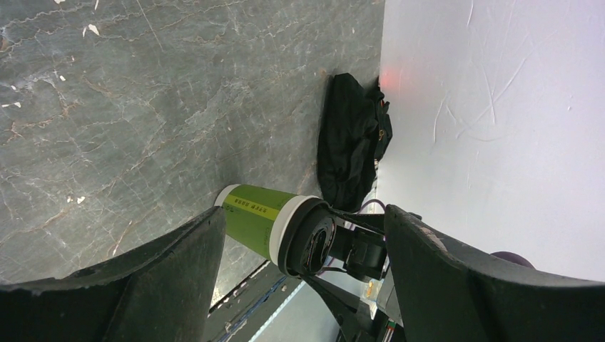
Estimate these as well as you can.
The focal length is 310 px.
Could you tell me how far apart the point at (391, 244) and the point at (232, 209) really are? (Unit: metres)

0.242

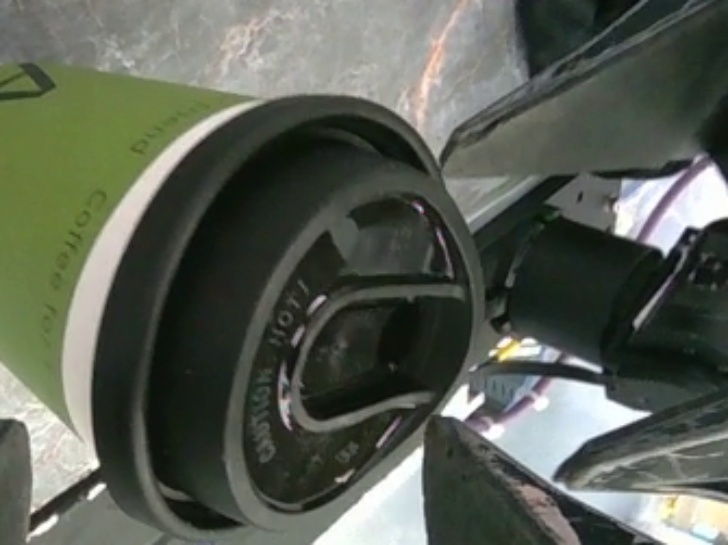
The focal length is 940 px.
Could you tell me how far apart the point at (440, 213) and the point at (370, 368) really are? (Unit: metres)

0.033

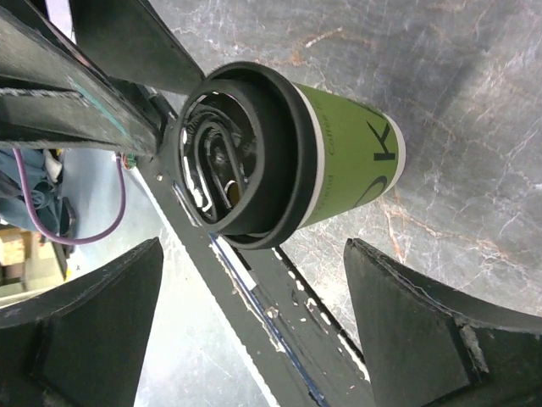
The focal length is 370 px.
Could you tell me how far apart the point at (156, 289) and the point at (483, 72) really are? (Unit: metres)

0.195

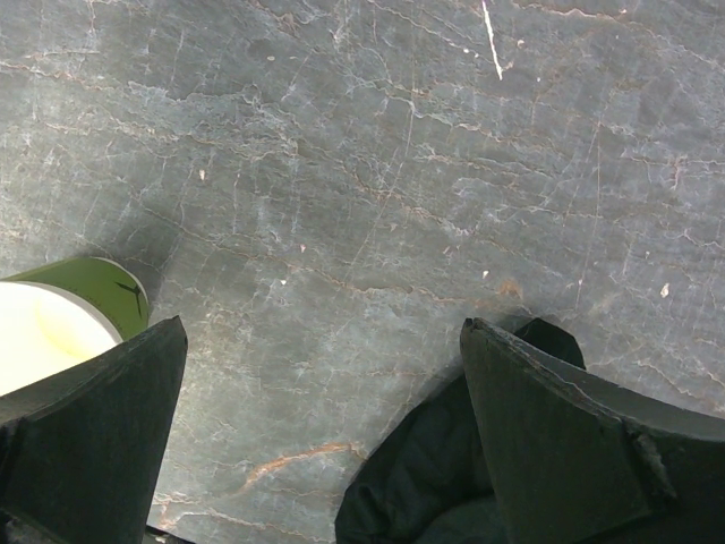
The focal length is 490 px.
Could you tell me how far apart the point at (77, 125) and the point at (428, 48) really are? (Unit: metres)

0.201

